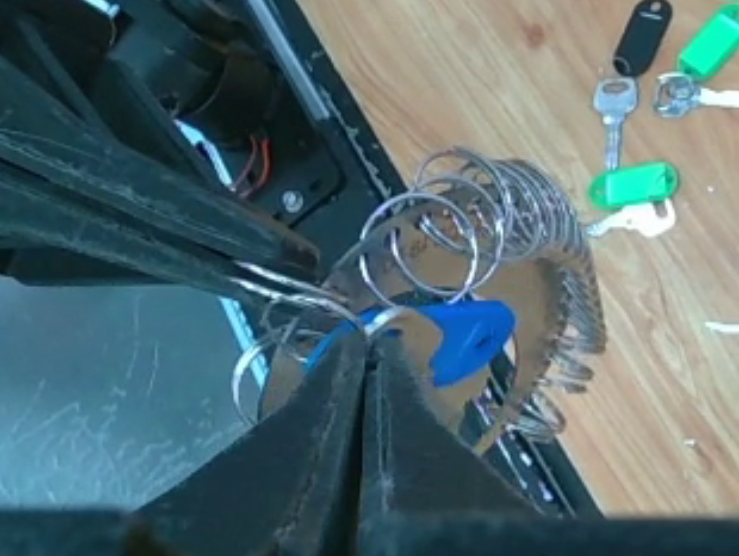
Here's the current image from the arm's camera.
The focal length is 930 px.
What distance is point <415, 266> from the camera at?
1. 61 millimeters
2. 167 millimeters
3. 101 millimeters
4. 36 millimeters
2
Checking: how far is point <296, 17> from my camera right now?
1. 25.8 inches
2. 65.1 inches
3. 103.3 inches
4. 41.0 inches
1
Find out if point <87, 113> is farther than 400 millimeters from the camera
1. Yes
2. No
2
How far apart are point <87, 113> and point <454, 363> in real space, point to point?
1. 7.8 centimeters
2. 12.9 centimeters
1
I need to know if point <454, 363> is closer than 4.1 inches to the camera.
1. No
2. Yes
1
